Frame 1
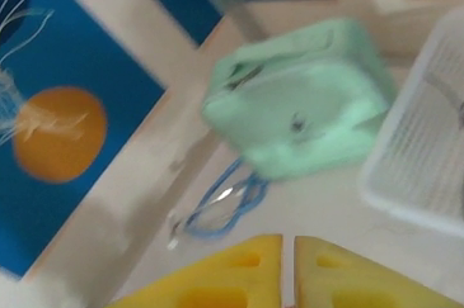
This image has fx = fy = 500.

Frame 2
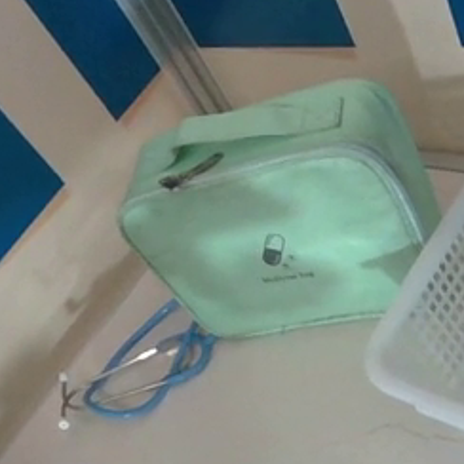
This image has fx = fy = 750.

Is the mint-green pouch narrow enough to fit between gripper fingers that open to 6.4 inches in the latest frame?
No
